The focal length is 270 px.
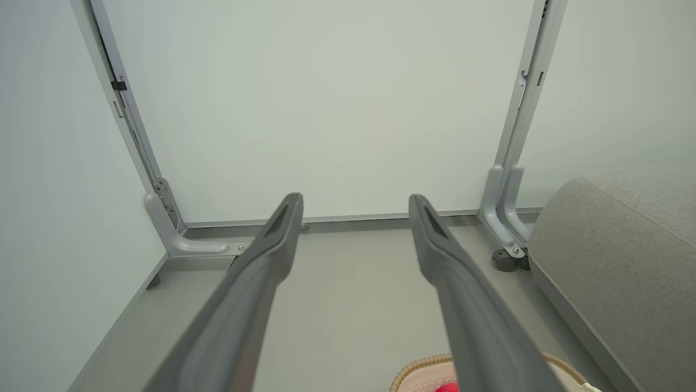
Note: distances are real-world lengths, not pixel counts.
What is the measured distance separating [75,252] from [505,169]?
108.5 cm

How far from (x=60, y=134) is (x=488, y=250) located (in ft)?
3.543

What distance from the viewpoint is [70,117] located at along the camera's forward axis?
0.463 meters

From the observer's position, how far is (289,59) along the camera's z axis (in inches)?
25.20

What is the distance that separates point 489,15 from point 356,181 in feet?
1.738

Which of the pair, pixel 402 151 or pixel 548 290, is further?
pixel 402 151

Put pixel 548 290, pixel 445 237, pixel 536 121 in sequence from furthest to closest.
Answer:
pixel 536 121
pixel 548 290
pixel 445 237

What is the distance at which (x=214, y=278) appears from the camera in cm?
78.3

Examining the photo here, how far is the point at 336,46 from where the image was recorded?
2.072ft

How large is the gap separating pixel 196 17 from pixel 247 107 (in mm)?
217

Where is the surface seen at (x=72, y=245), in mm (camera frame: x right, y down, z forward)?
(-512, 70, 465)

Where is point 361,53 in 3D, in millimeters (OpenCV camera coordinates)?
(30, -376, 641)

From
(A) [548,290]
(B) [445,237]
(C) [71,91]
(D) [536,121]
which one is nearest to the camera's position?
(B) [445,237]

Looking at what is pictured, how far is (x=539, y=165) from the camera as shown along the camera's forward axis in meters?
0.829

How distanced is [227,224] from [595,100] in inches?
46.46

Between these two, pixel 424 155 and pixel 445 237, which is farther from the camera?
pixel 424 155

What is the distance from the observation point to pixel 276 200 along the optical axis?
83.5cm

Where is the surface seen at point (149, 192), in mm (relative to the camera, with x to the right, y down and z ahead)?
(-523, -39, 680)

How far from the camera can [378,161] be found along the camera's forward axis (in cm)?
79.3

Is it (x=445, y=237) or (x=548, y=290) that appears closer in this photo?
(x=445, y=237)

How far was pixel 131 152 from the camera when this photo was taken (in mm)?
622

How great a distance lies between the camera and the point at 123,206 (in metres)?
0.593

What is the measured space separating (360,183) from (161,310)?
0.657m
